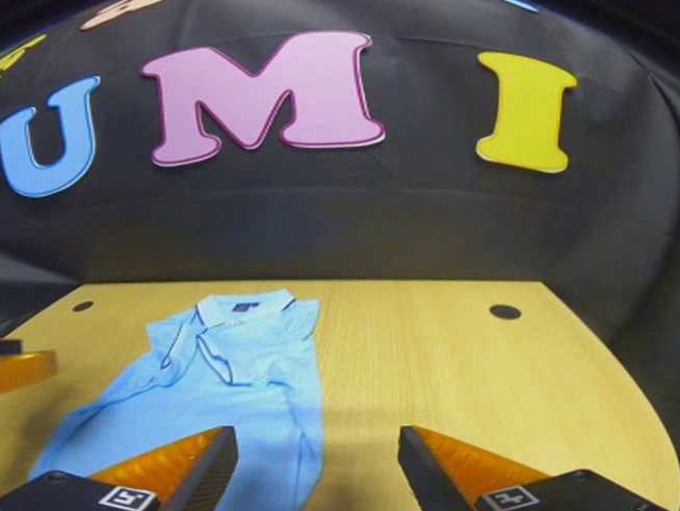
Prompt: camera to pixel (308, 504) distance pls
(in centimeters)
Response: 17.4 centimeters.

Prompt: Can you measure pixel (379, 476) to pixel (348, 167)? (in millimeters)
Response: 486 millimeters.

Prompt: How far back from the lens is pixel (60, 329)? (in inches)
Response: 17.9 inches.

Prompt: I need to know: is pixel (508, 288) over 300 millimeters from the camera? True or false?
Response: True.

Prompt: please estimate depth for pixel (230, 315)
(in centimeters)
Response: 50.2 centimeters.

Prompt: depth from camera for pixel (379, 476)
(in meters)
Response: 0.206 meters.

